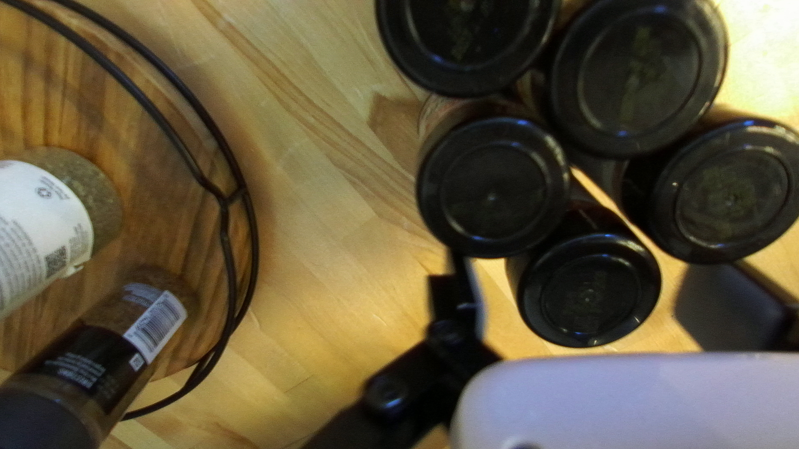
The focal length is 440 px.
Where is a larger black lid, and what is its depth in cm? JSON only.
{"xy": [639, 66], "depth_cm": 10.8}
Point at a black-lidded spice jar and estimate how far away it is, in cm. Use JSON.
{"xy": [492, 180], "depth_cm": 12.2}
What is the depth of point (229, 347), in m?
0.293
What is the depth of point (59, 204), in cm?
18.1
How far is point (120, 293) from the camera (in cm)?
21.3
